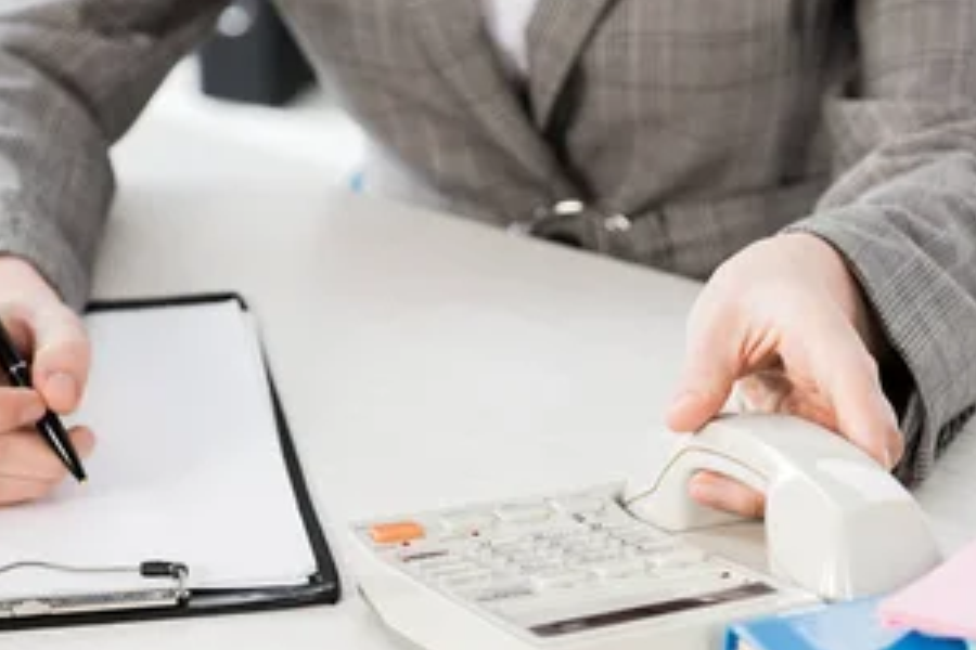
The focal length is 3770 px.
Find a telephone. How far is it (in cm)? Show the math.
Pixel: (639, 589)
Endpoints: (405, 648), (919, 511)
Size in the image = √((919 - 405)² + (648 - 511)²) = 532 px
Physical size ≈ 18.6 cm
Distance from the camera = focal length · physical size / size in the image = 3770 · 18.6 / 532 = 131.8 cm
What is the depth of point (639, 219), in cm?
194.9
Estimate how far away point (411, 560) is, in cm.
136.5
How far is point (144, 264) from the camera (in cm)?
181.9
